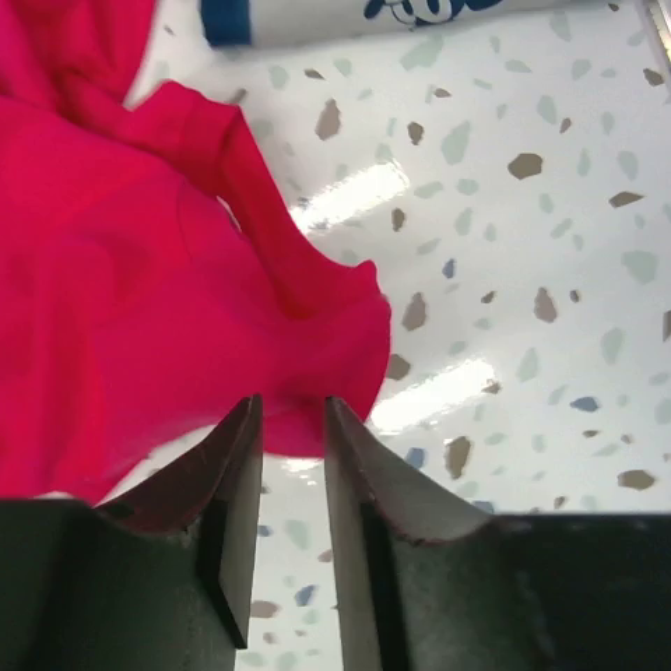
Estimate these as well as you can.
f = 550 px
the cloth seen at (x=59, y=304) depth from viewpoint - 29.2 cm
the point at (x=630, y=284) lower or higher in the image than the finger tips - higher
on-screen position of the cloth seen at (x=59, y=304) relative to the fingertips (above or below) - above
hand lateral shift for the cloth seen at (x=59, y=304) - 12.5 cm left
